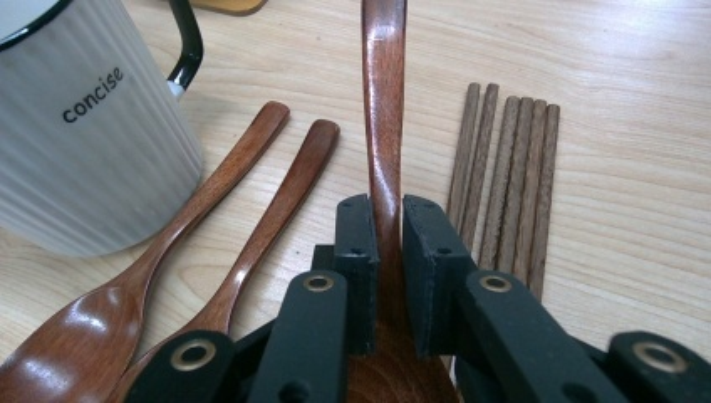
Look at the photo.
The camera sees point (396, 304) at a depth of 91 millimetres.
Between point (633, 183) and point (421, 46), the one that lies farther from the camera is point (421, 46).
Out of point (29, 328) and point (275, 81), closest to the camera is point (29, 328).
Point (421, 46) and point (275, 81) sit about 96 millimetres from each other.
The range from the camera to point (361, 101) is 212 millimetres.
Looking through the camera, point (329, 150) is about 186 millimetres away.
